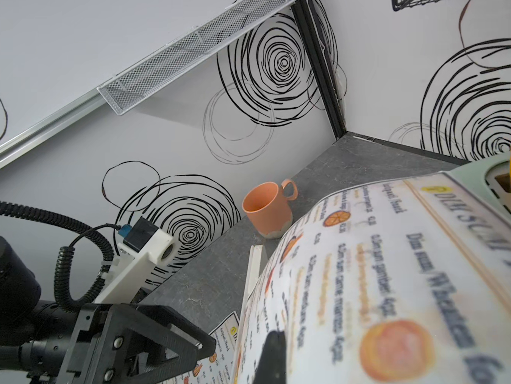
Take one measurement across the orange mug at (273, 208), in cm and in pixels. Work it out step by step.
Real span ≈ 12.4 cm
Edges: (252, 223), (297, 191)
Apparent span = √((297 − 252)² + (223 − 191)²) = 55 px
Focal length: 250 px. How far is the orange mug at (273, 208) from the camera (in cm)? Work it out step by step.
Depth = focal length × real span ÷ apparent span = 250 × 12.4 ÷ 55 = 56.4 cm
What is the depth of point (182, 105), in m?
0.596
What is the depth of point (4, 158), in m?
0.471
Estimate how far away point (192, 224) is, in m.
0.701
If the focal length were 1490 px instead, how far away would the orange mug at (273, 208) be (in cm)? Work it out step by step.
Depth = focal length × real span ÷ apparent span = 1490 × 12.4 ÷ 55 = 335.9 cm
